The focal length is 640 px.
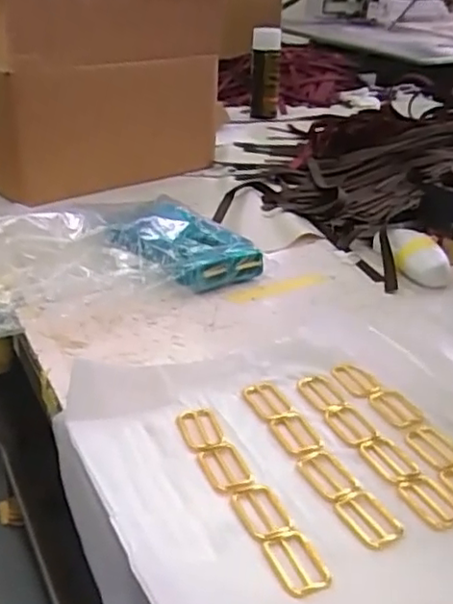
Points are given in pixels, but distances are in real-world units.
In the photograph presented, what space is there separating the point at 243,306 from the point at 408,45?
139.5 centimetres

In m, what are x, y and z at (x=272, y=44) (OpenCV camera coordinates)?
(0.100, -0.560, 1.368)

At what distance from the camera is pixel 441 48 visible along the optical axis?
1918 mm

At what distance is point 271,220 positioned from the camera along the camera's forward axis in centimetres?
95.8

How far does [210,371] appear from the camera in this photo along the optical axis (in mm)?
563

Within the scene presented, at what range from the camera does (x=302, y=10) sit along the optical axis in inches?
100.05

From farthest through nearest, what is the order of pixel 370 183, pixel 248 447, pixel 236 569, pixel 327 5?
pixel 327 5 → pixel 370 183 → pixel 248 447 → pixel 236 569

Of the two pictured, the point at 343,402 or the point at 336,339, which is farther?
the point at 336,339

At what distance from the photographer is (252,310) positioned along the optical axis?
0.694 meters

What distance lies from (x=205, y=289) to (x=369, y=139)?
607mm

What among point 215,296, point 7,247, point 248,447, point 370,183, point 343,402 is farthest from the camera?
point 370,183

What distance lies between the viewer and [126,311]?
0.681 metres

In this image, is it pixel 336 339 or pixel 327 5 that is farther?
pixel 327 5

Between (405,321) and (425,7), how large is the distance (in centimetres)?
182.5

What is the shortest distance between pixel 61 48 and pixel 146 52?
0.465 feet

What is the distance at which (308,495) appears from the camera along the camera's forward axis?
0.467m

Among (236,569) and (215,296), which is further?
(215,296)

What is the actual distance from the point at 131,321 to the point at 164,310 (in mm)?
41

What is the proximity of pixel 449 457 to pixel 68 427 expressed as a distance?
0.293 m

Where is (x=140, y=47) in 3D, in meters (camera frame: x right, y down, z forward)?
(-0.144, -0.428, 1.056)

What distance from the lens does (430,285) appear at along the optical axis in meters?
0.752

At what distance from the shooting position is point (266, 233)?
0.937m

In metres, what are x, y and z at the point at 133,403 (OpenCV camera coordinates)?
(-0.076, 0.083, 0.523)
